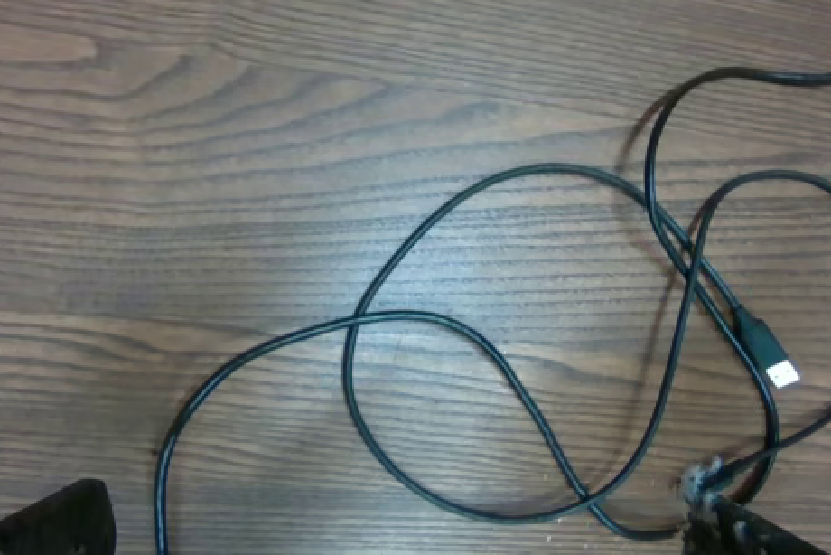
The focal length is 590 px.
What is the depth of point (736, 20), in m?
0.32
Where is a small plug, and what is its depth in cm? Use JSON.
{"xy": [754, 333], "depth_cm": 30.4}
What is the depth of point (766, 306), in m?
0.32
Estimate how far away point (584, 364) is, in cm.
29.5
